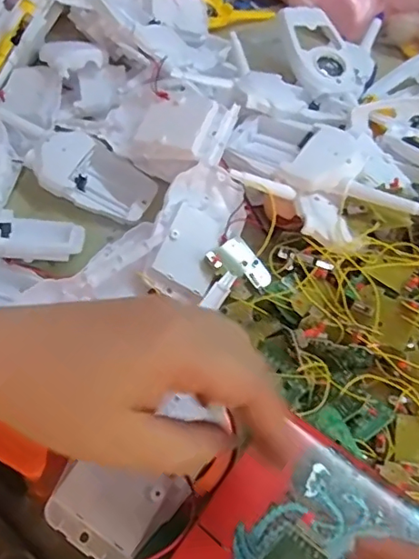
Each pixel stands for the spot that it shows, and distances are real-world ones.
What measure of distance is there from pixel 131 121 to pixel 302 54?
0.177m

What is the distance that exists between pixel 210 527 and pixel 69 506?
0.234 feet

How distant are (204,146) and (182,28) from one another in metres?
0.214

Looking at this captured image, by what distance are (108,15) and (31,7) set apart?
0.075 meters

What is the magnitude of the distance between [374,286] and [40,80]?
1.132ft

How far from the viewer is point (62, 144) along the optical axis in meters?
0.437

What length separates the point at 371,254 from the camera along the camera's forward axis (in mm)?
398

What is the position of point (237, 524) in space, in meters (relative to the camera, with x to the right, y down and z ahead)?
(0.012, 0.110, 0.250)

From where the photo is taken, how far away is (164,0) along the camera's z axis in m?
0.535

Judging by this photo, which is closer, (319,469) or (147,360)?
(147,360)

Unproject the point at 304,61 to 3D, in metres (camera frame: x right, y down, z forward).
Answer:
(0.087, -0.203, 0.494)

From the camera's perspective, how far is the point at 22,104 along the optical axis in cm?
46.2

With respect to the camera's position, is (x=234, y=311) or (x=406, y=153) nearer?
(x=234, y=311)

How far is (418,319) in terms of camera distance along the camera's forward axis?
0.374m

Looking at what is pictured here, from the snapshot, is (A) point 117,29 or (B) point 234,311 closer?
(B) point 234,311

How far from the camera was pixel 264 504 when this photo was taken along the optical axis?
0.257 metres

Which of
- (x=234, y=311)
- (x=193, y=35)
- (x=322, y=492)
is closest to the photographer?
(x=322, y=492)

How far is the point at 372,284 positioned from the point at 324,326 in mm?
45

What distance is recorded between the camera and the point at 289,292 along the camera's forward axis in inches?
15.38

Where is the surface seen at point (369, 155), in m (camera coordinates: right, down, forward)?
(0.118, -0.093, 0.402)

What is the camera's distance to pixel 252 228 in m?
0.449

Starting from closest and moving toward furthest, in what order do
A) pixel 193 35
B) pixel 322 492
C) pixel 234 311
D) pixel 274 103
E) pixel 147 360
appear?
pixel 147 360 → pixel 322 492 → pixel 234 311 → pixel 274 103 → pixel 193 35

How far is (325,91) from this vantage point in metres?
0.491
